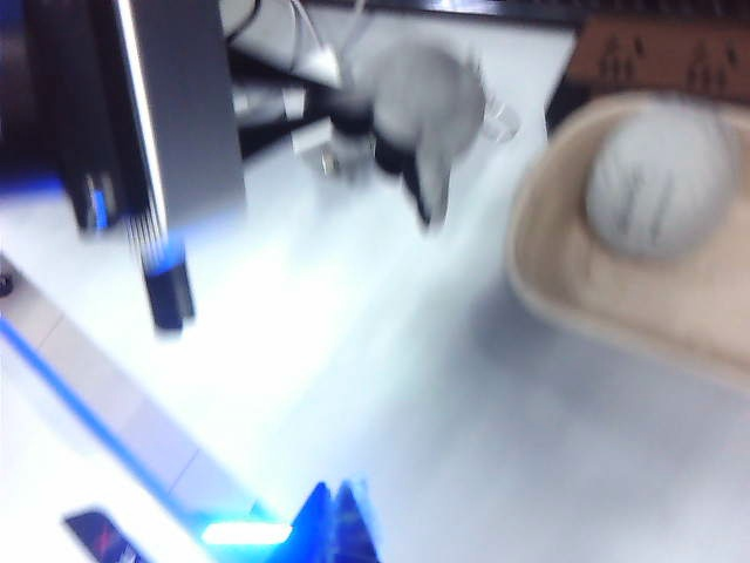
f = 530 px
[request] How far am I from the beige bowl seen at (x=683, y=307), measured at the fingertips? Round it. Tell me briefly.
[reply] approx 22 centimeters
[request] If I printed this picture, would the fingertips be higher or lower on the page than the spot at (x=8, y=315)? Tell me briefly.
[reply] In the picture, the fingertips appear lower than the spot at (x=8, y=315).
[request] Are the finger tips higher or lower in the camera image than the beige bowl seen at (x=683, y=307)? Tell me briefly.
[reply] The finger tips are lower in the camera image.
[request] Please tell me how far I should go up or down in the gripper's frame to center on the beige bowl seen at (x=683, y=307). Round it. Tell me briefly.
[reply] You'd move 6 centimeters down.
